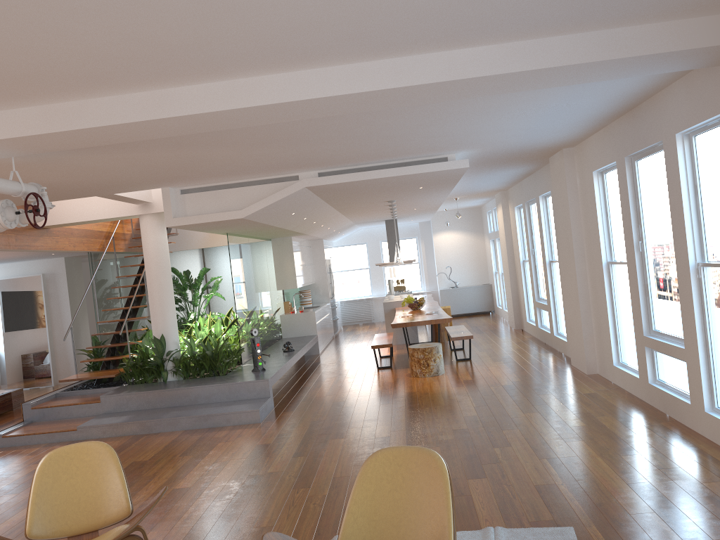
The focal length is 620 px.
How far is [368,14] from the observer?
9.73 feet

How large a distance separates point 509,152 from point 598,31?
3.64m

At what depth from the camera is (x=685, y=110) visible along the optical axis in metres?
4.53

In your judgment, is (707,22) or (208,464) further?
(208,464)

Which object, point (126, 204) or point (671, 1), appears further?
point (126, 204)

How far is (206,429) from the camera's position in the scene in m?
6.82

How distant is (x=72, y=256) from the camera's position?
11820 mm

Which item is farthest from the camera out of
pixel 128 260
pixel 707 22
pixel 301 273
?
pixel 301 273

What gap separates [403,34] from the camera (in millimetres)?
3289

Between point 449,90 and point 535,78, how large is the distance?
52cm

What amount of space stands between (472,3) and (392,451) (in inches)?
85.3

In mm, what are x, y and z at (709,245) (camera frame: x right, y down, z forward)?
(2601, -186, 4646)

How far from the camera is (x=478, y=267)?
52.6ft

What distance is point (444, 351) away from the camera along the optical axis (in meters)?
10.4

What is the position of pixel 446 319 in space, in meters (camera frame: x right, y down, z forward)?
(1.24, 0.71, 8.91)

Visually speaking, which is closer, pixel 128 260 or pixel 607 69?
pixel 607 69

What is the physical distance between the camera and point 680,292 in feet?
16.2

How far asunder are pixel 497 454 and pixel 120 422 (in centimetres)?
430

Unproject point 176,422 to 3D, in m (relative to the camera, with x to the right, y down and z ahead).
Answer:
(-2.03, 1.69, 6.92)

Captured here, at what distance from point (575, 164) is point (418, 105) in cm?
360

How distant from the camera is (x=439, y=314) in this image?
956 centimetres

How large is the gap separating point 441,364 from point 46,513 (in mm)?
5732

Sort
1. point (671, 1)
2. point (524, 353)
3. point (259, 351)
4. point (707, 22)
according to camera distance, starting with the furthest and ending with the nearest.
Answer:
point (524, 353) → point (259, 351) → point (707, 22) → point (671, 1)
